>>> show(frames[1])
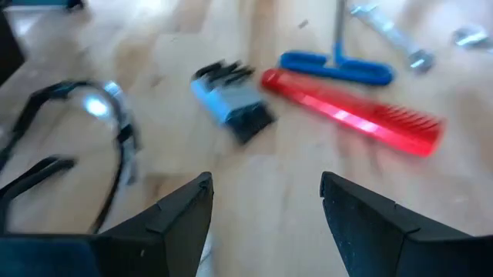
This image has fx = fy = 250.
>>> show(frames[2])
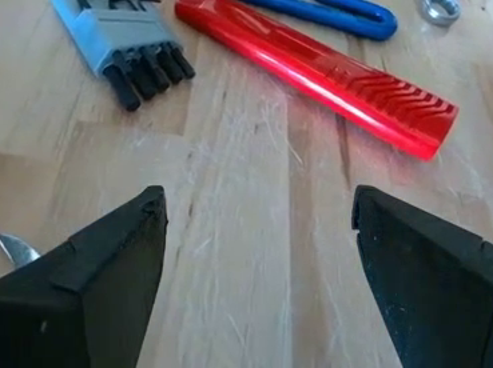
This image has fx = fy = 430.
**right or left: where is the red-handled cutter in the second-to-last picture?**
right

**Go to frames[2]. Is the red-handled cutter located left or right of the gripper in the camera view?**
right

